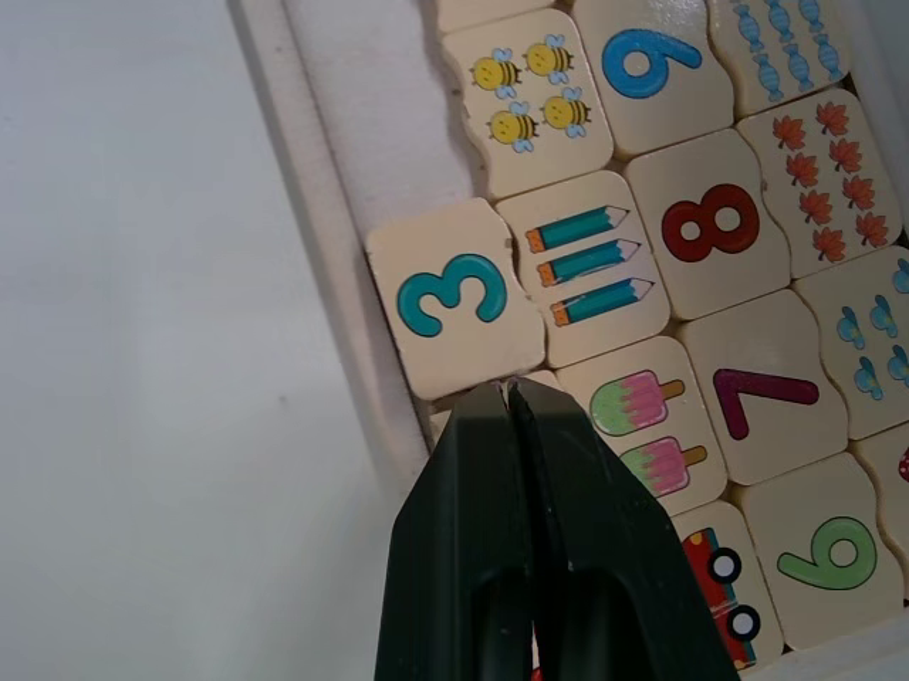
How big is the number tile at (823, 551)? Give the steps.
Real size ≈ 3.5 cm
Opposite edges: (796, 472), (852, 631)
Apparent size = sqrt((852 - 796)^2 + (631 - 472)^2) = 169 px
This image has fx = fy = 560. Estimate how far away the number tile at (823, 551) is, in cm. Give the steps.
Distance from the camera = focal length * real size / apparent size = 560 * 3.5 / 169 = 11.6 cm
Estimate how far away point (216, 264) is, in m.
0.11
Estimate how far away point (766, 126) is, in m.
0.12
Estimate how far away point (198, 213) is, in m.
0.11
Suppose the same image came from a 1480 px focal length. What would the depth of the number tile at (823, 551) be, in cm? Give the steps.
Distance from the camera = focal length * real size / apparent size = 1480 * 3.5 / 169 = 30.7 cm
